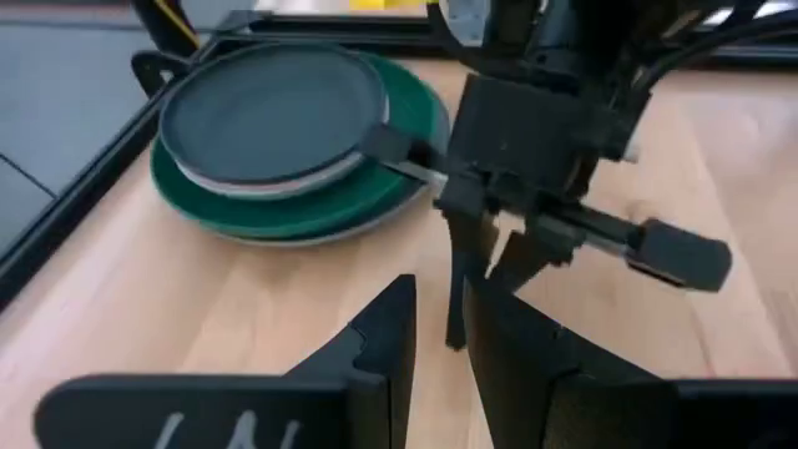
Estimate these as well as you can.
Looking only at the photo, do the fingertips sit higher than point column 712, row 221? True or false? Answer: False.
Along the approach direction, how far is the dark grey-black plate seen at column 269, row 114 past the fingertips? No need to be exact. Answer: About 11 inches.
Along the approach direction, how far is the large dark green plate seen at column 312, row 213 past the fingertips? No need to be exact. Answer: About 8 inches.
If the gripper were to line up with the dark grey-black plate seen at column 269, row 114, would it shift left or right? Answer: My answer: left.
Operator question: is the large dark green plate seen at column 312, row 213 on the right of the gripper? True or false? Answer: False.
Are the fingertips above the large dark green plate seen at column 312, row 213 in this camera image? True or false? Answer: False.
